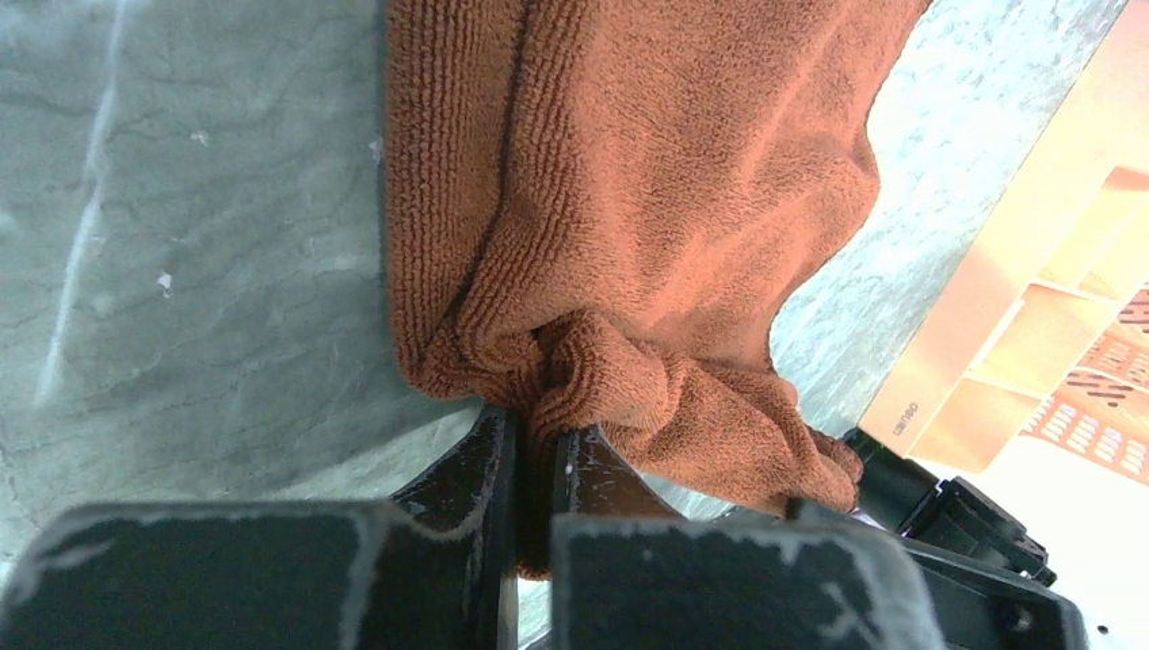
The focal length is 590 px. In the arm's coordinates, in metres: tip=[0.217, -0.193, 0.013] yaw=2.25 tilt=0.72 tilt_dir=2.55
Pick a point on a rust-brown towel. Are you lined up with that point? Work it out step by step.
Rust-brown towel: at (637, 203)
Going straight down, the gripper lands at: (523, 373)
Gap right in the picture ≈ 0.026 m
Gap up in the picture ≈ 0.046 m
Picture right, in the arm's axes = (cos(yaw), sin(yaw)) = (cos(2.25), sin(2.25)) = (-0.628, 0.778)
Picture up, in the arm's axes = (-sin(yaw), cos(yaw)) = (-0.778, -0.628)
Move = gap right × picture right + gap up × picture up = 0.026 × (-0.628, 0.778) + 0.046 × (-0.778, -0.628) = (-0.052, -0.009) m
New position = tip + move = (0.217, -0.193) + (-0.052, -0.009) = (0.165, -0.202) m
Distance to move = √((-0.052)² + (-0.009)²) = 0.053 m
Lined up (within 0.02 m)? 0.053 ≥ 0.02, so no
